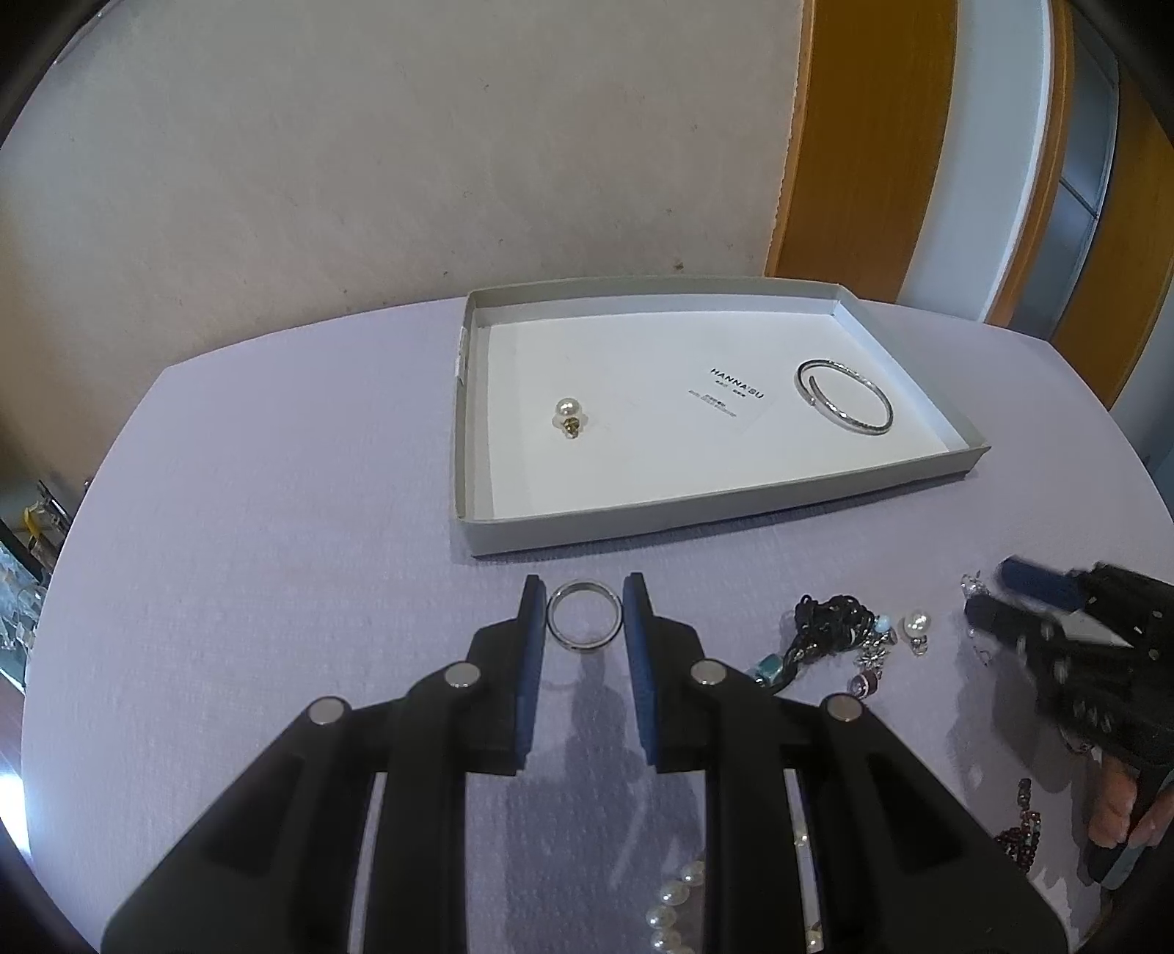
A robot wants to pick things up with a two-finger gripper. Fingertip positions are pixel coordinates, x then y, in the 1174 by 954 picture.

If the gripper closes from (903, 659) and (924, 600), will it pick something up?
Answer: Yes

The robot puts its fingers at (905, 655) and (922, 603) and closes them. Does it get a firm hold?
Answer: Yes

